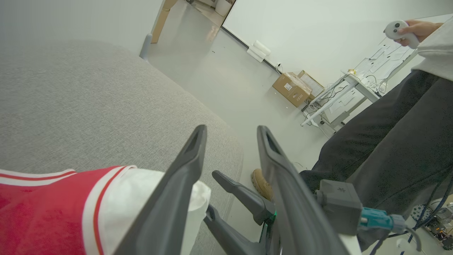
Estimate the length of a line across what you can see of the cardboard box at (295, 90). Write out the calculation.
Real size ~ 51.9 cm
Endpoints: (279, 76), (305, 99)
Size in the image = sqrt((305 - 279)**2 + (99 - 76)**2) = 35 px
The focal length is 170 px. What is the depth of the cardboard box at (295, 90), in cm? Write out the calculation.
Depth = focal length * real size / size in the image = 170 * 51.9 / 35 = 252.1 cm
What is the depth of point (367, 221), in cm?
12.9
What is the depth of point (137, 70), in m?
0.433
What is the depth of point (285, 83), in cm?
260.7
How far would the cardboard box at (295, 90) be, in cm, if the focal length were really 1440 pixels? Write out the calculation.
Depth = focal length * real size / size in the image = 1440 * 51.9 / 35 = 2135.3 cm
